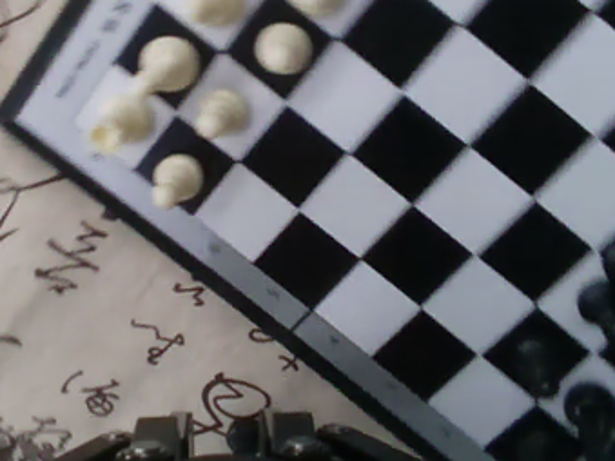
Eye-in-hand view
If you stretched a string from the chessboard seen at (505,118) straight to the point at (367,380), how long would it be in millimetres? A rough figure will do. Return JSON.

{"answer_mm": 90}

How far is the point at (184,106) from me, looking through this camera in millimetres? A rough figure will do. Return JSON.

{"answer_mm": 229}

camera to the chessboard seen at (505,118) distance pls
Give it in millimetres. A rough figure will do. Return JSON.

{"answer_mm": 224}

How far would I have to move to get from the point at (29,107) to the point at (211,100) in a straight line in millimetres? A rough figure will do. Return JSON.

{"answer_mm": 56}

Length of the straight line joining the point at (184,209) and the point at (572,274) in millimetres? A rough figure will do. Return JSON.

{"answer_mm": 112}

